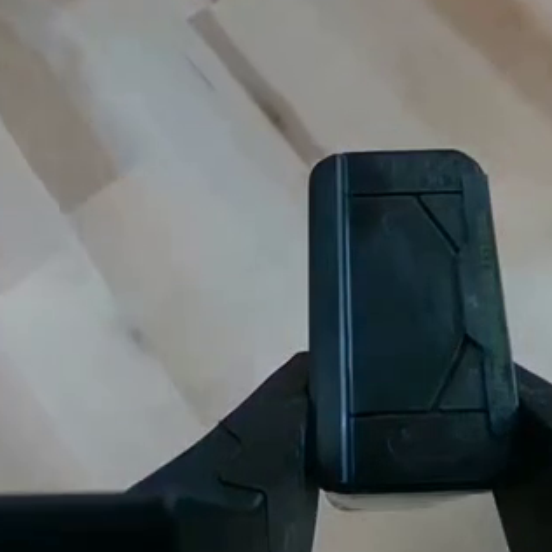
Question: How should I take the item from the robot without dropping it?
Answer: Support it from below with one hand and keep a firm hold on its sides before the jaws let go.

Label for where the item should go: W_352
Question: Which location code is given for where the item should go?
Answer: W_352

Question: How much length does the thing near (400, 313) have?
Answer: I make the thing near (400, 313) about 5.4 centimeters.

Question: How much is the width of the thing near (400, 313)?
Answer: The thing near (400, 313): about 3.0 centimeters.

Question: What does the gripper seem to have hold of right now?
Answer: It seems to be holding a dark, boxy object with rounded corners and angular grooves on its face.

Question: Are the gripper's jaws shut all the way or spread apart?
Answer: The jaws are spread apart, with a dark object between them.

